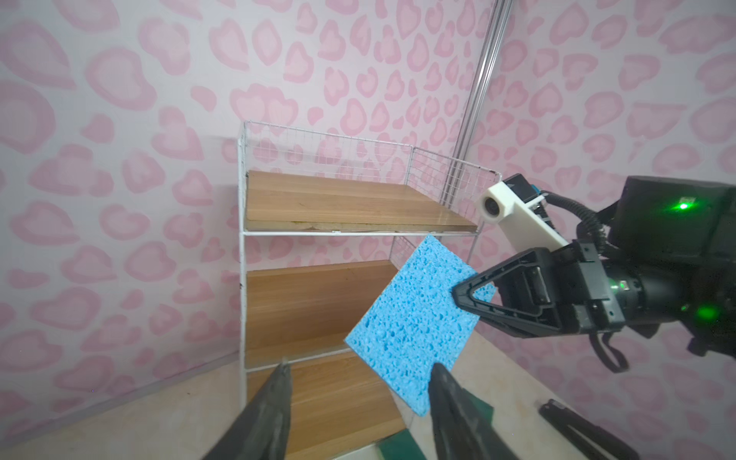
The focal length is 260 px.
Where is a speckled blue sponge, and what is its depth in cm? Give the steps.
Pixel: (412, 331)
Endpoints: (383, 379), (471, 267)
Apparent size = √((471 − 383)² + (379 − 267)²) = 142 px
Physical size ≈ 11.8 cm
Distance from the camera = focal length × physical size ÷ apparent size = 260 × 11.8 ÷ 142 = 21.6 cm
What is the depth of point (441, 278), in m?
0.23
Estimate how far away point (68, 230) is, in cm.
36.9
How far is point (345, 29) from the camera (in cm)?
49.8
